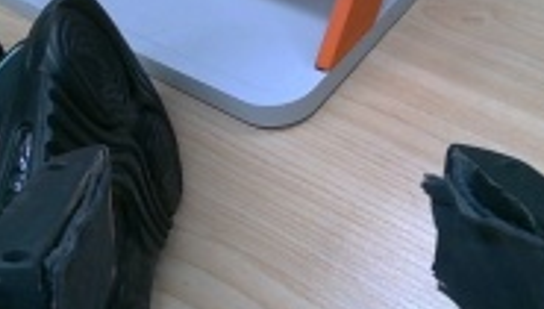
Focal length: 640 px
How far into the scene is the surface at x=316, y=178, counting from the camera, in inches? Round it. Answer in a sentence.

The depth is 10in.

the surface at x=272, y=39 further than 5in from cam
(Y/N)

Y.

In terms of distance from the camera, does the surface at x=369, y=263 exceed the surface at x=489, y=175? (Y/N)

Y.

Distance, the surface at x=89, y=4 to the surface at x=316, y=178, in inches? Round it. Tell me briefly.

~4in

The surface at x=89, y=4: less than 4in from camera? (Y/N)

N.

Distance of the surface at x=395, y=283 from the lens, in inches? Round it. Answer in a sentence.

I'd estimate 9in.

Camera distance of the surface at x=124, y=51, in inches? Round it. Tell me briefly.

Close to 9in.

What's the 3D distance the surface at x=489, y=175 to the surface at x=369, y=263, in inches? Round it. Tell me briefly.

Best guess: 5in.

